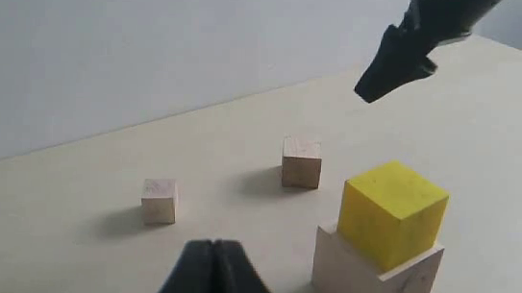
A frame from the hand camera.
### In which direction, left or right, would the yellow cube at pixel 392,208 travel across the frame if it were taken away from the middle?
right

### Suppose a pointer is wrongly resting on the tiny cube at pixel 160,194 instead of the yellow cube at pixel 392,208. To fix it, should it slide right or left in the picture?
right

